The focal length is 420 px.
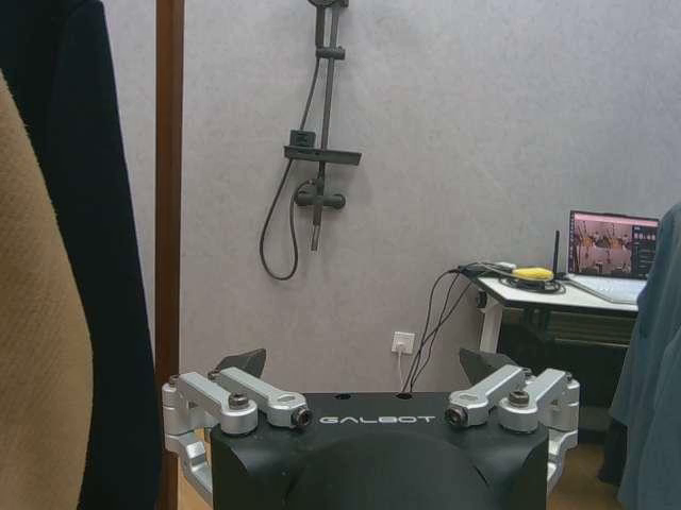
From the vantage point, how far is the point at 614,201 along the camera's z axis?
1634mm

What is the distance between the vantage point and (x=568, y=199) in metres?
1.633

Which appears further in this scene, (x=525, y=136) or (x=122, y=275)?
(x=525, y=136)

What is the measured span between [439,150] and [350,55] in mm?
483

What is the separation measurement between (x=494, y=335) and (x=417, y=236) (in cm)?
47.0

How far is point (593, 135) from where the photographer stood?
5.211ft

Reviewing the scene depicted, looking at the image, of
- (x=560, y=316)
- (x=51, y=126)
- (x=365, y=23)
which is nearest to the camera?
(x=51, y=126)

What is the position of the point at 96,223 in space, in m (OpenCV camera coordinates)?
(-0.216, -0.033, 0.365)

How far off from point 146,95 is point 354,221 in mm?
928

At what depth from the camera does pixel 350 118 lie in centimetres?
158.0

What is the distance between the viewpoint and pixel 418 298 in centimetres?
170.5

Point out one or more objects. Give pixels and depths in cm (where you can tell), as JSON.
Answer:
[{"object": "garment", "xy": [101, 266], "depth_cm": 37.4}, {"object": "tan coat", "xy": [32, 340]}]

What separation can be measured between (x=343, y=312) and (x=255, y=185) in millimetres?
615

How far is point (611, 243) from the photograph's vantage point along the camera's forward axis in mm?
1476

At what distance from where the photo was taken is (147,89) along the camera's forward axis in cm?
157.6

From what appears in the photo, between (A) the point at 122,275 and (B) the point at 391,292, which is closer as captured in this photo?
(A) the point at 122,275

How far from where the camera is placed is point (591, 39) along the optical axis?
5.011 ft

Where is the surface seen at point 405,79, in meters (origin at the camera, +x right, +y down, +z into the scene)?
(0.237, -0.678, 1.554)
